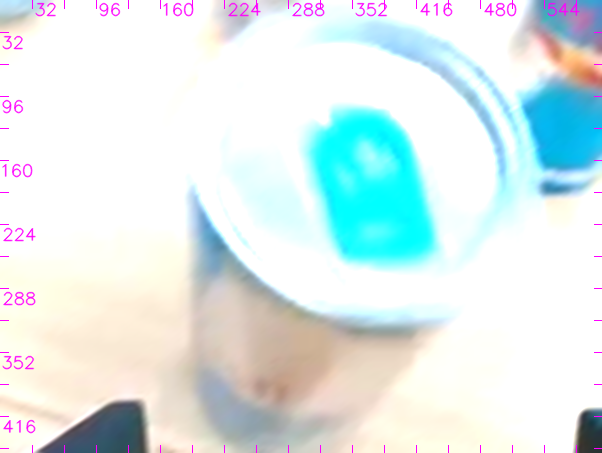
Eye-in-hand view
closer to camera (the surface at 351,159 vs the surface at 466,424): the surface at 351,159
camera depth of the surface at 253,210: 0.127 m
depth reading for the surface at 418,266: 0.126 m
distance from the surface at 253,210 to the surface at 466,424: 0.152 m
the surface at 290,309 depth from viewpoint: 0.127 m
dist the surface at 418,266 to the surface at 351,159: 0.019 m
